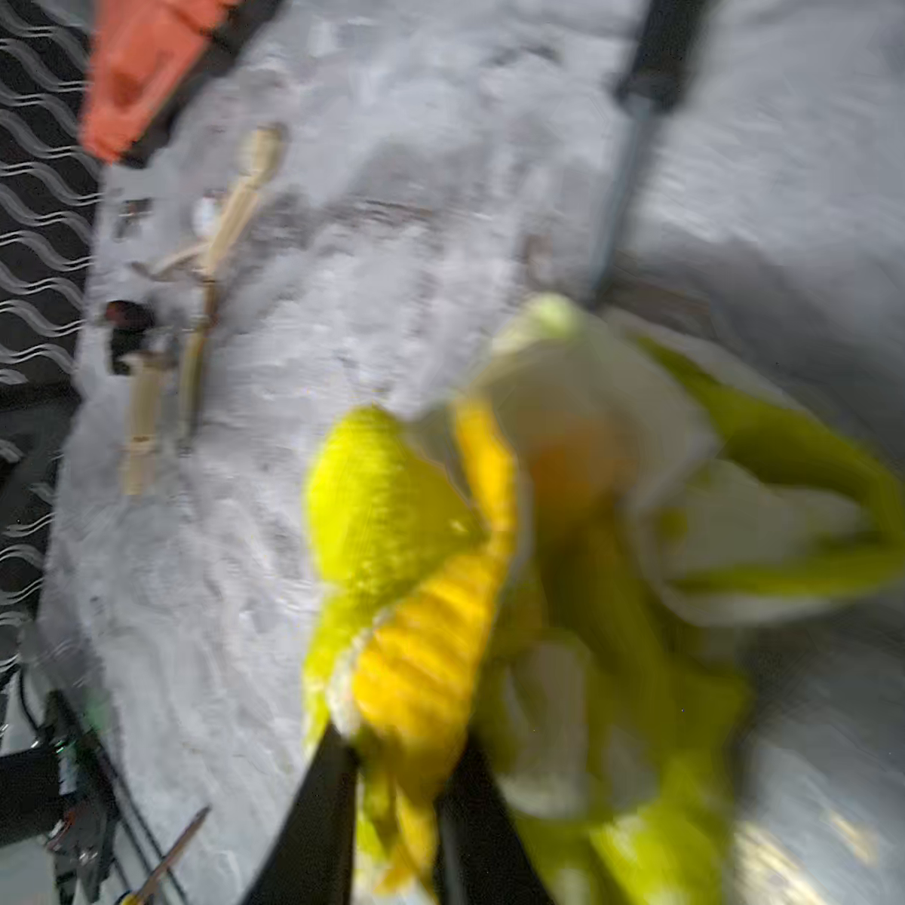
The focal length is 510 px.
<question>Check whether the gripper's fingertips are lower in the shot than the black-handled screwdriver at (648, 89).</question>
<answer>Yes.</answer>
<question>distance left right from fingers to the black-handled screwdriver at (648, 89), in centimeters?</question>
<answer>My estimate is 7.3 cm right.</answer>
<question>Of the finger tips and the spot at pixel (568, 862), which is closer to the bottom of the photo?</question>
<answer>The spot at pixel (568, 862) is nearer the bottom of the photo than the finger tips.</answer>
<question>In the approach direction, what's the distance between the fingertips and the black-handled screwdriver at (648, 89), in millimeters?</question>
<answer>Still 116 mm.</answer>
